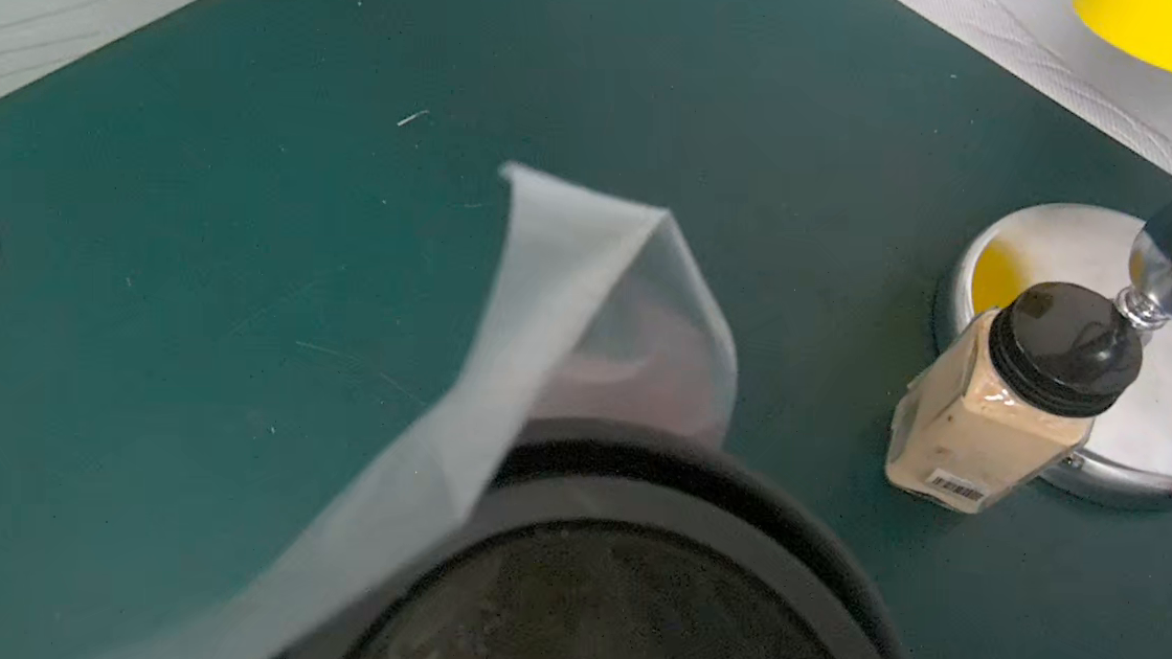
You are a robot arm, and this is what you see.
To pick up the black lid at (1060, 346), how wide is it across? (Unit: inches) About 1.7 inches
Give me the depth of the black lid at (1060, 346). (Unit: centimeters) About 23.5 centimeters
